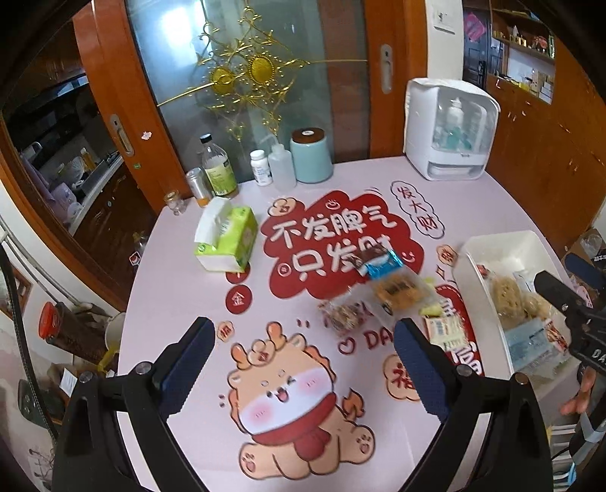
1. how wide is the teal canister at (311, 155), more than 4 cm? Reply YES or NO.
YES
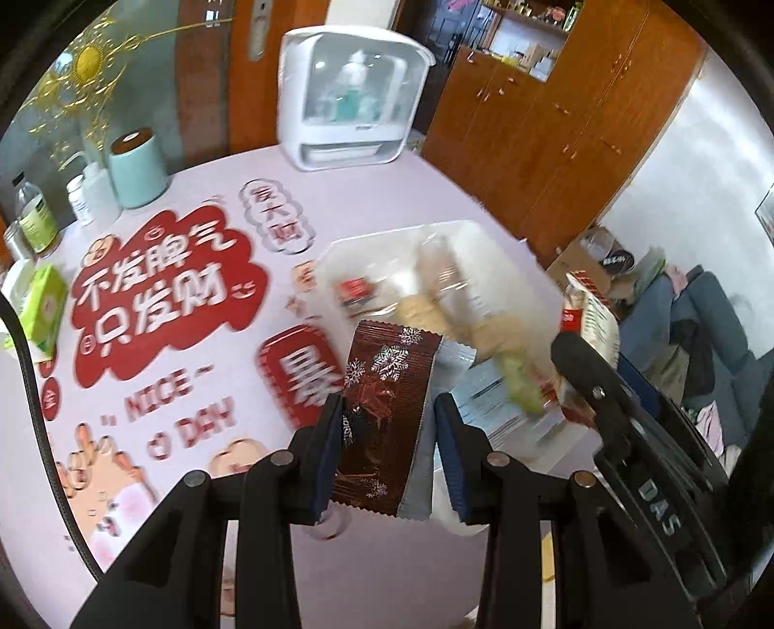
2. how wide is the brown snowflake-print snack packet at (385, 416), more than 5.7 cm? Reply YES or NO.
NO
